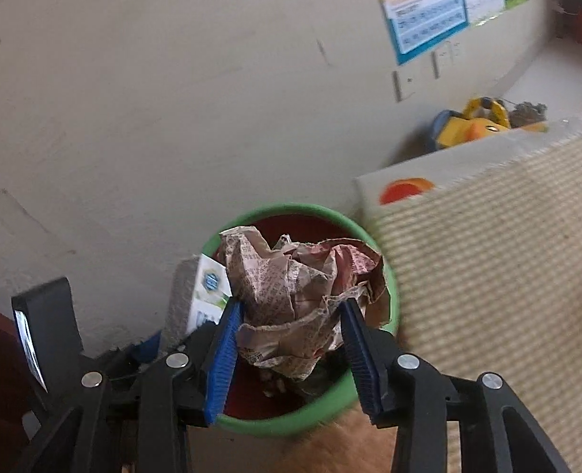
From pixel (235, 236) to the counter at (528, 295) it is 25.7 centimeters.
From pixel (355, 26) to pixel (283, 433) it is 65.5 centimeters.
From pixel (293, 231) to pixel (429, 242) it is 15.6 centimeters.
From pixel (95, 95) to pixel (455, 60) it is 92.6 centimeters.
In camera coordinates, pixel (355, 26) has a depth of 46.8 centimeters.
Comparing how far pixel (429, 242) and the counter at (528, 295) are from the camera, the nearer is the counter at (528, 295).
